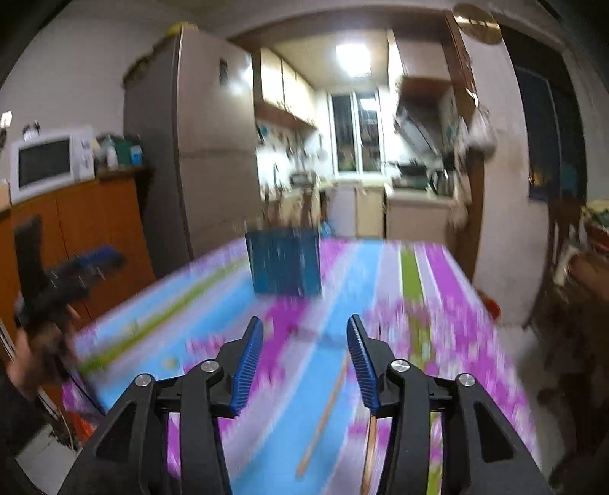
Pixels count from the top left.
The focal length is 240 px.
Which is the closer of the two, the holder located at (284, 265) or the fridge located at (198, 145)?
I'd say the holder.

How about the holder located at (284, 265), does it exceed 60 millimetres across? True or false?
true

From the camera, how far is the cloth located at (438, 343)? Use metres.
Estimated at 0.286 metres.

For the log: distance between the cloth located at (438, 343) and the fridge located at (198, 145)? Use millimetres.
I get 1073 millimetres.

